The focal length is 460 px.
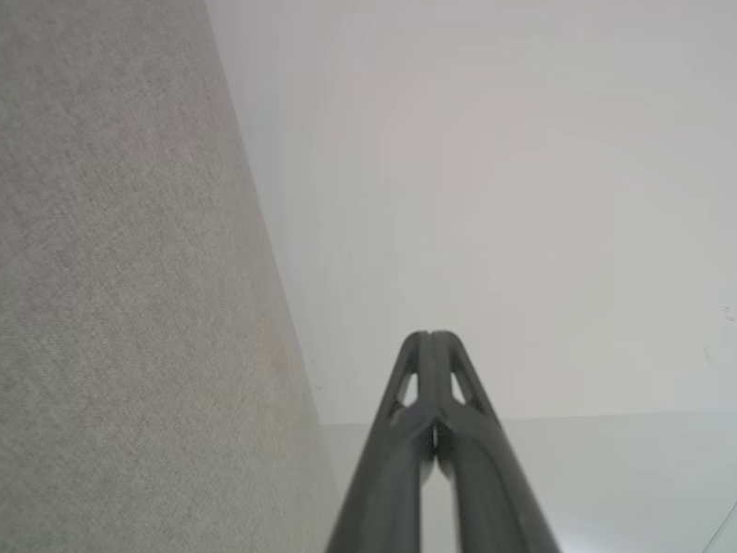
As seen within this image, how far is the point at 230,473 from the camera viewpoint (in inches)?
12.66

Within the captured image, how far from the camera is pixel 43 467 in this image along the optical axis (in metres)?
0.18

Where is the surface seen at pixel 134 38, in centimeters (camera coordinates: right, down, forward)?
(-11.9, -12.2, 24.7)

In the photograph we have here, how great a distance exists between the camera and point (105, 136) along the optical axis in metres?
0.22

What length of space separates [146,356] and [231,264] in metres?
0.11

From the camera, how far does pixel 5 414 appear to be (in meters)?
0.17

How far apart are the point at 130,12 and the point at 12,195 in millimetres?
127

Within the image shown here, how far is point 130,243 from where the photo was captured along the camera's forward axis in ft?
0.77

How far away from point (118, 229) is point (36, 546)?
0.13 metres

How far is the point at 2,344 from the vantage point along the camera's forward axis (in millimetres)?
169

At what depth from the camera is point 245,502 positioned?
0.34 meters

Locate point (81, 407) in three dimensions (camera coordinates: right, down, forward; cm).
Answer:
(-11.6, 5.3, 20.1)

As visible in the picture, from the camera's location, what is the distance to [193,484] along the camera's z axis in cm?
27.6

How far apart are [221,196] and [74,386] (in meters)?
0.17

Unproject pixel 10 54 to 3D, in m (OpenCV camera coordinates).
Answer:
(-0.127, -0.079, 0.175)

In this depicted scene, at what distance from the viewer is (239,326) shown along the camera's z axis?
35.1cm

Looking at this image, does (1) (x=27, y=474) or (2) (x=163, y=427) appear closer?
(1) (x=27, y=474)

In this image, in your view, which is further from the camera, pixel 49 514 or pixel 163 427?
pixel 163 427

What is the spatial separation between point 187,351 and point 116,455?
0.07m

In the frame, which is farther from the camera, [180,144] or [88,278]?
[180,144]

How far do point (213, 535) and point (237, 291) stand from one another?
160 millimetres
